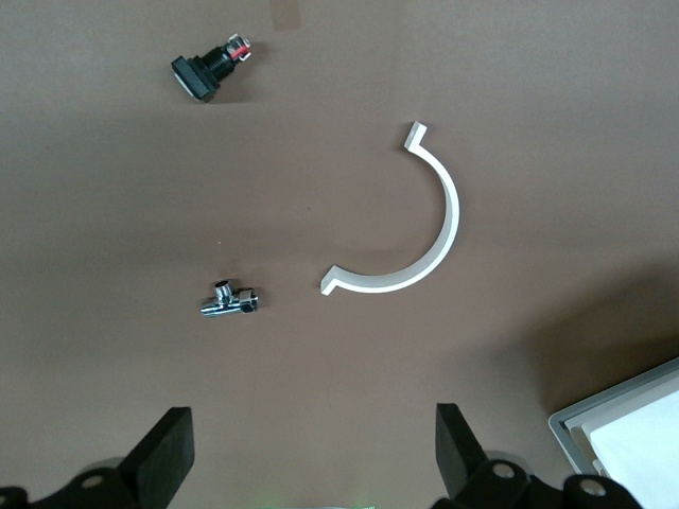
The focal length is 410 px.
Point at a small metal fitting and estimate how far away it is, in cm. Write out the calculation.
Pixel: (231, 302)
Opposite edges: (227, 280), (230, 311)
Apparent size = sqrt((230 - 227)**2 + (311 - 280)**2) = 31 px
Real size ~ 3.5 cm
Distance = focal length * real size / apparent size = 410 * 3.5 / 31 = 46.3 cm
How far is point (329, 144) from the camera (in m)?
0.388
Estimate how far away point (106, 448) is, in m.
0.539
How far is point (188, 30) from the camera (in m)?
0.344
